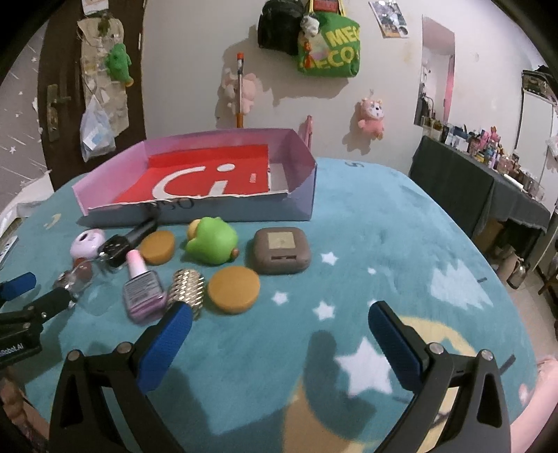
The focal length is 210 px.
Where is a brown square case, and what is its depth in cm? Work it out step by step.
Location: (282, 249)
Edges: (251, 252), (310, 250)
Size in pixels = sqrt((310 - 251)^2 + (252 - 250)^2) = 59 px
Physical size ≈ 4.9 cm
Distance = focal length * physical size / size in pixels = 210 * 4.9 / 59 = 17.4 cm
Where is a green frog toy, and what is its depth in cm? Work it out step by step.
Location: (211, 244)
Edges: (202, 263), (225, 222)
Size in pixels = sqrt((225 - 202)^2 + (263 - 222)^2) = 47 px
Physical size ≈ 4.1 cm
Distance = focal length * physical size / size in pixels = 210 * 4.1 / 47 = 18.3 cm
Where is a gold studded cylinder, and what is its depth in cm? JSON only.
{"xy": [186, 291], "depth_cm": 13.1}
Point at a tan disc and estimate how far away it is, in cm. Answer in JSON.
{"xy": [235, 288], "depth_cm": 14.3}
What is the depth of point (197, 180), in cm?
32.2
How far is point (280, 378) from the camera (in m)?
0.109
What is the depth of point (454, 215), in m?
0.819
